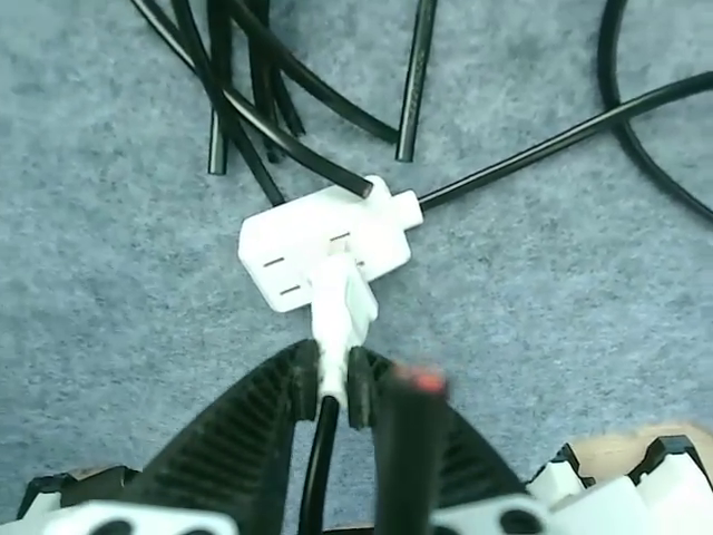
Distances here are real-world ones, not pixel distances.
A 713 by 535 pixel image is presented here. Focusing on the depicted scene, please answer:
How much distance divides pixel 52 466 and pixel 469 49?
23.3 cm

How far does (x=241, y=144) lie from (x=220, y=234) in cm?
3.5

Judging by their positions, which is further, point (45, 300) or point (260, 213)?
point (45, 300)

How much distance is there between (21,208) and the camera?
163 mm

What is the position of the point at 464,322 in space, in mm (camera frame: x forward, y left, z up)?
(190, -36, -21)

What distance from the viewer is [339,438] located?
0.704 ft

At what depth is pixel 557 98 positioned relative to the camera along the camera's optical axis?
0.153 meters

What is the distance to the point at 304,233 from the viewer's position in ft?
0.489

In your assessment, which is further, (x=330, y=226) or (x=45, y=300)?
(x=45, y=300)

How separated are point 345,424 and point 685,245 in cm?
14.5

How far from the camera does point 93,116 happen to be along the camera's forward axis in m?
0.151

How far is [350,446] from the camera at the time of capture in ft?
0.714

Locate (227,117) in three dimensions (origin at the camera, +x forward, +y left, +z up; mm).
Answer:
(144, 40, 43)

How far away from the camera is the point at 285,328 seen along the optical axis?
188mm

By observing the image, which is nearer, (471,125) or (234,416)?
(234,416)

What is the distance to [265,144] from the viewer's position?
0.155 m

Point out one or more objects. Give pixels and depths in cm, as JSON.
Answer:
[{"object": "white outlet", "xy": [322, 239], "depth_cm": 15.0}, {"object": "grey counter", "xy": [111, 223], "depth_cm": 16.7}, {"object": "white plug", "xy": [340, 300], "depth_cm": 13.6}]

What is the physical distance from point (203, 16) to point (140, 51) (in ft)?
0.069
